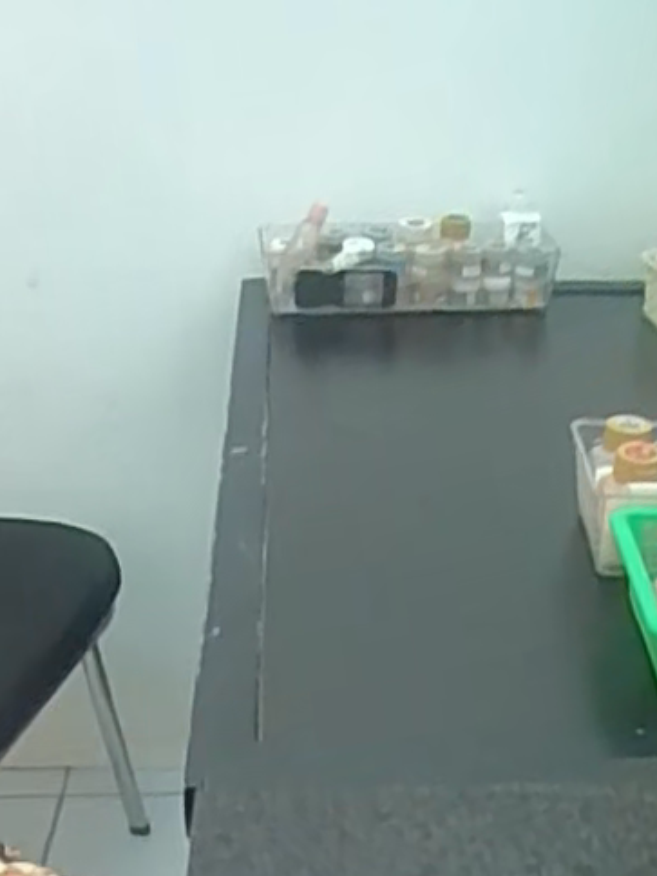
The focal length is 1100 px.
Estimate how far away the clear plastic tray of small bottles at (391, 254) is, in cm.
110.3
